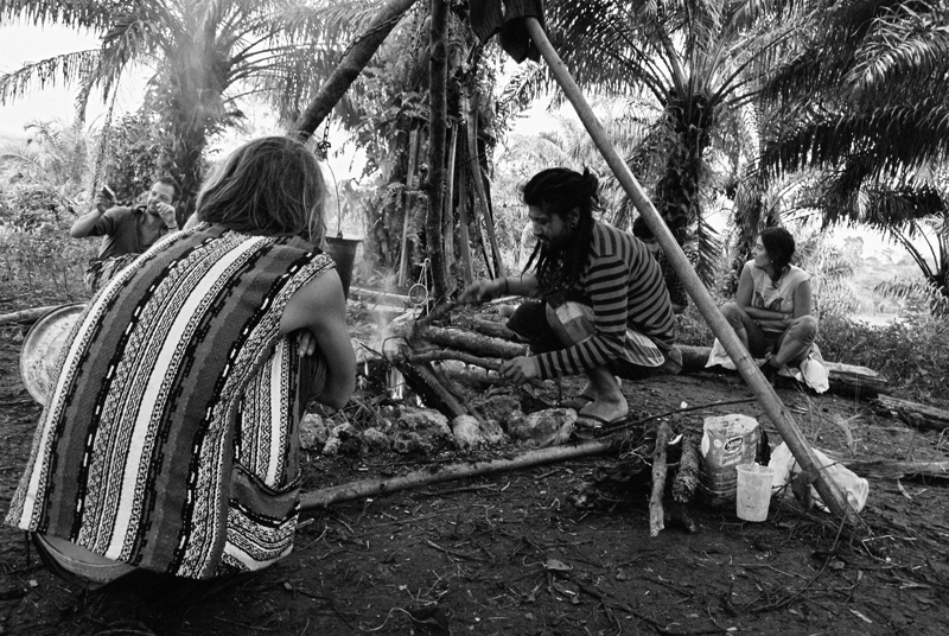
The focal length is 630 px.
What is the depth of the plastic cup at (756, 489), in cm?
232.6
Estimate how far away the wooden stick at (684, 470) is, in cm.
235.7
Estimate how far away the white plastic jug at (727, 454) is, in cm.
241.0
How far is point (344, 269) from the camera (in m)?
3.027
